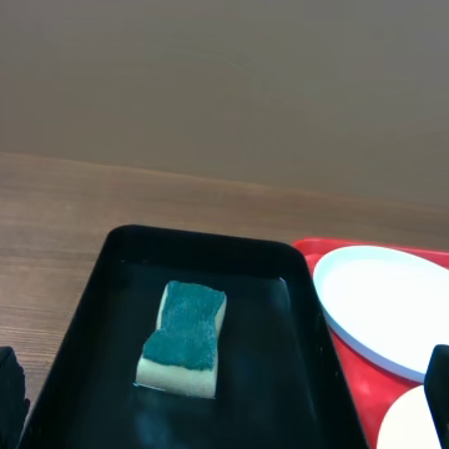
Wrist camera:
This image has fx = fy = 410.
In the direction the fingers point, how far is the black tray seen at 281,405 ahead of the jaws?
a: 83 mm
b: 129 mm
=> b
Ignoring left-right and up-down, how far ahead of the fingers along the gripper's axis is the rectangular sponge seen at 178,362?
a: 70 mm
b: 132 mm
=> b
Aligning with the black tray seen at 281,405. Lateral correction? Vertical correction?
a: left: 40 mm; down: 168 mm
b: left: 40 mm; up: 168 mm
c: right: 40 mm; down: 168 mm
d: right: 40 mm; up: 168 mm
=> c
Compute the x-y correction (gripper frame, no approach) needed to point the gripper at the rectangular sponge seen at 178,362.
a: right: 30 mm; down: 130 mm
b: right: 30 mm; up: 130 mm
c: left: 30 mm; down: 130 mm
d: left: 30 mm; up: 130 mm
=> c
